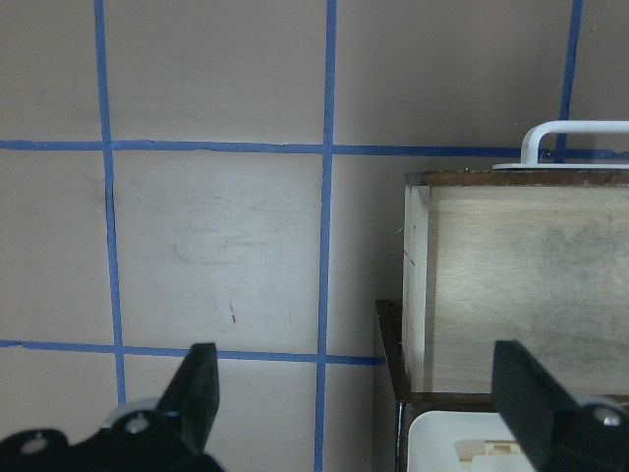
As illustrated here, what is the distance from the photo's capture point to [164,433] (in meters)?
0.096

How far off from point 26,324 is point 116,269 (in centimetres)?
13.4

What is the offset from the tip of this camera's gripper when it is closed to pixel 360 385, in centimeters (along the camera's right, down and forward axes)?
(3.2, 13.5, 36.9)

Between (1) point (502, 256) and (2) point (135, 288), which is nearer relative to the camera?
(1) point (502, 256)

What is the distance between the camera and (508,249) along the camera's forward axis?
0.367 meters

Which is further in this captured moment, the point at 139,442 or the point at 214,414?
the point at 214,414

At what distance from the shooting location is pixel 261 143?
48.6 centimetres

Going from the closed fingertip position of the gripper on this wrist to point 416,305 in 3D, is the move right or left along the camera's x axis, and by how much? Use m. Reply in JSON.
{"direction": "right", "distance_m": 0.059}

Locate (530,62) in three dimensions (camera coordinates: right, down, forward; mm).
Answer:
(208, -172, 459)

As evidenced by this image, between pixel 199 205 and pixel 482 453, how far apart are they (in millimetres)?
362

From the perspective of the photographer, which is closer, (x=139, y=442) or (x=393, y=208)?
(x=139, y=442)

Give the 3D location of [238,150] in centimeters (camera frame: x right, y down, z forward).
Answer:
(-8.9, -8.9, 48.9)

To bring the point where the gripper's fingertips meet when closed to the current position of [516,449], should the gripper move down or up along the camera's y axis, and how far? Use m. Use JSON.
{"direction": "down", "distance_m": 0.092}

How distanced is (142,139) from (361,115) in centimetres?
23.4

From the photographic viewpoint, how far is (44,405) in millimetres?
553

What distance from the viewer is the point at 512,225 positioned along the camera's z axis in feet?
1.197

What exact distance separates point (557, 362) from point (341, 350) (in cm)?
22.7

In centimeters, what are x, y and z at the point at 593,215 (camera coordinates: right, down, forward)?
(21.3, -1.5, 36.1)

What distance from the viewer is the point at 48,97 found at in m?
0.489

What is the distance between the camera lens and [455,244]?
14.54 inches

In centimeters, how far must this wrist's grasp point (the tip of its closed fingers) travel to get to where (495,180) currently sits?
18.4

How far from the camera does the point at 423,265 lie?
33.0 centimetres

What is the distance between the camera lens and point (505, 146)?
0.474 meters

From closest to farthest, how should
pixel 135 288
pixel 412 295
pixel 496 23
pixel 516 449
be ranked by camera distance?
pixel 516 449 → pixel 412 295 → pixel 496 23 → pixel 135 288

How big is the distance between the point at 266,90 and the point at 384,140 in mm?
133

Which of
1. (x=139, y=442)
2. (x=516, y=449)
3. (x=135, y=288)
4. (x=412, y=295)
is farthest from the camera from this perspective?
(x=135, y=288)

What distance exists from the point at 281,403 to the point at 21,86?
1.483 ft
